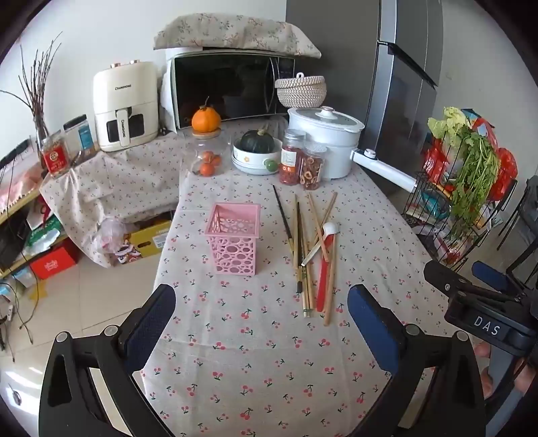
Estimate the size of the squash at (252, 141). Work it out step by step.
Actual size ≈ 10.0 cm
Endpoints: (239, 141), (274, 141)
Size in pixels = 274 − 239 = 35 px
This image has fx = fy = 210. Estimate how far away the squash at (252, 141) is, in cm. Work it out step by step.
Depth = focal length × actual size ÷ size in pixels = 210 × 10.0 ÷ 35 = 60.0 cm
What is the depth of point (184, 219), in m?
0.44
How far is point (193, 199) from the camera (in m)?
0.49
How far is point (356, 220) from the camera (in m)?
0.47
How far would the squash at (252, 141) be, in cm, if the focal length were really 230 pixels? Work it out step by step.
Depth = focal length × actual size ÷ size in pixels = 230 × 10.0 ÷ 35 = 65.7 cm
